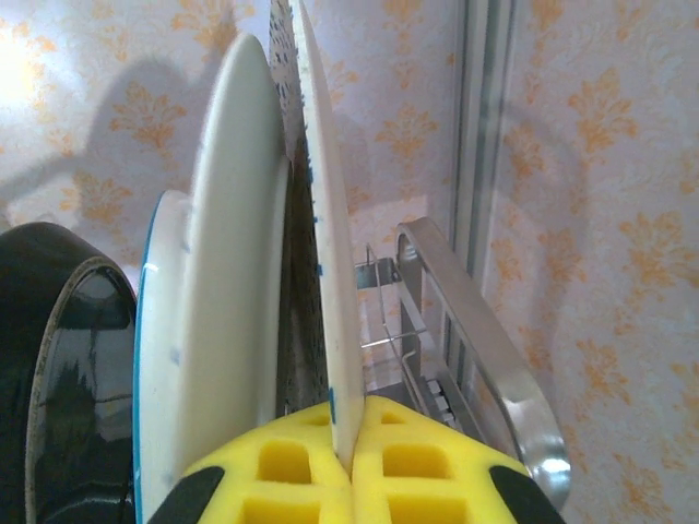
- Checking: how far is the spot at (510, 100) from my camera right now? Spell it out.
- thirty-six centimetres
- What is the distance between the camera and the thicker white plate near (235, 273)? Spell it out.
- nine centimetres
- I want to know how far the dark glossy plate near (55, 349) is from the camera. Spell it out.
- sixteen centimetres
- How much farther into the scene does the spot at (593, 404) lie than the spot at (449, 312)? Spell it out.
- twelve centimetres
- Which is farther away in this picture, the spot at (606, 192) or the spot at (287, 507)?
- the spot at (606, 192)
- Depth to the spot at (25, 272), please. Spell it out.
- sixteen centimetres
